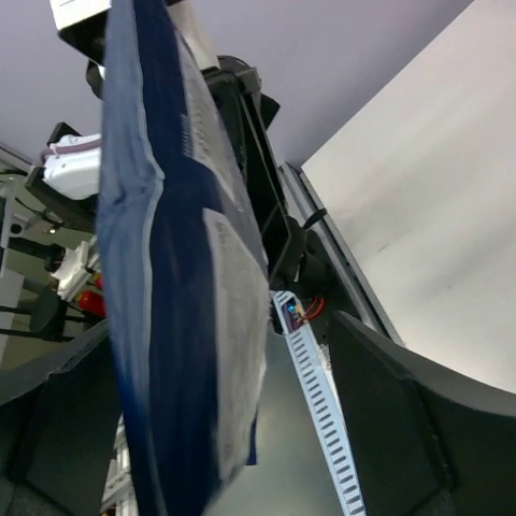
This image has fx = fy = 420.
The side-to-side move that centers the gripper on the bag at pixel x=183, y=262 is 8 mm to the left.
